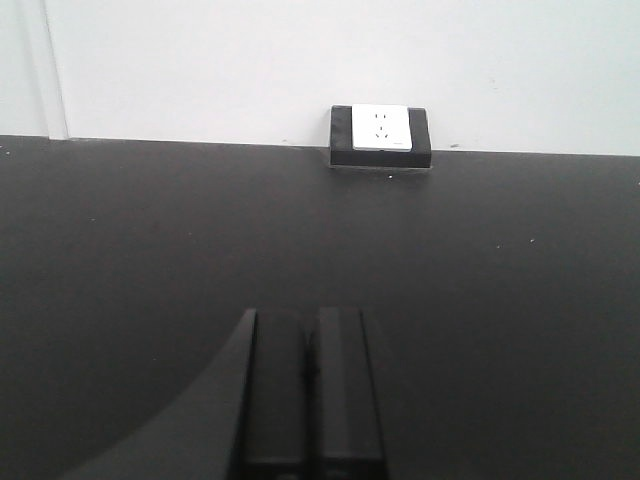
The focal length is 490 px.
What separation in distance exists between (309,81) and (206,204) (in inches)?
11.49

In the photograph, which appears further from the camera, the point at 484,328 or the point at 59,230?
the point at 59,230

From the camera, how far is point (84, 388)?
0.33 metres

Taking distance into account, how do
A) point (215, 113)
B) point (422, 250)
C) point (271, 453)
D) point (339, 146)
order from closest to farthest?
point (271, 453), point (422, 250), point (339, 146), point (215, 113)

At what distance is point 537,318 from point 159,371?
0.30m

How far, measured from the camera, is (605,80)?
76.6cm

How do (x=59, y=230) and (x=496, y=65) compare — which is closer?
(x=59, y=230)

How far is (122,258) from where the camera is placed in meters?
0.48

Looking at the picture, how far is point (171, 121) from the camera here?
2.630 ft

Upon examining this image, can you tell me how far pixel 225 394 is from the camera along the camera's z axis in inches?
3.30

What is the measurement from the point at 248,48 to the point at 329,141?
0.19 meters

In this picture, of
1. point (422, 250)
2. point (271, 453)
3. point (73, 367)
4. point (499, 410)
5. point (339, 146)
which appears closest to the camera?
point (271, 453)

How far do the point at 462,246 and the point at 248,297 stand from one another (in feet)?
0.78

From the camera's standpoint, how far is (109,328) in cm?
38.2

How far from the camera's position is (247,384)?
0.286ft

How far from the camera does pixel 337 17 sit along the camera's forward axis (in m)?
0.73

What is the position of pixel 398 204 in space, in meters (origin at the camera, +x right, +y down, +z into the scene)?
(0.113, -0.017, 0.615)

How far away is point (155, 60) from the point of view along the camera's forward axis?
29.81 inches

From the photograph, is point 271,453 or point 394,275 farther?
point 394,275

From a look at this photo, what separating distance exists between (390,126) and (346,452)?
70.6cm

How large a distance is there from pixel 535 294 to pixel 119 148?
61.8cm

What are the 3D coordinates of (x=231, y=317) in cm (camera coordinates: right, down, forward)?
(-6.2, 8.1, 39.9)

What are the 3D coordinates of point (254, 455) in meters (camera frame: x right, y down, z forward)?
(-0.008, 0.036, 0.076)
